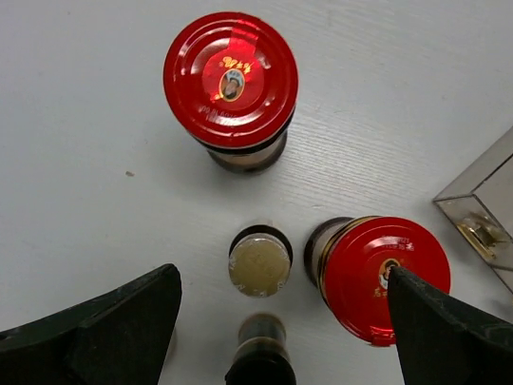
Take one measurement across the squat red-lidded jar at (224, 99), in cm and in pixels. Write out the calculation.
True size ≈ 6.4 cm
Edge pixels: (190, 132), (286, 42)
Size in the image = √((286 − 190)² + (132 − 42)²) = 132 px
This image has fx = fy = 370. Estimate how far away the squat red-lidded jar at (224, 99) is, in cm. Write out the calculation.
Distance = focal length × true size ÷ size in the image = 370 × 6.4 ÷ 132 = 17.9 cm
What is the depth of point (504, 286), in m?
0.334
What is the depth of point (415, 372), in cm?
11.3
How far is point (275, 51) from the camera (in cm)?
18.1
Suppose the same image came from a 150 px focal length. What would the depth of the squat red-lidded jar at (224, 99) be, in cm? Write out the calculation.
Distance = focal length × true size ÷ size in the image = 150 × 6.4 ÷ 132 = 7.3 cm
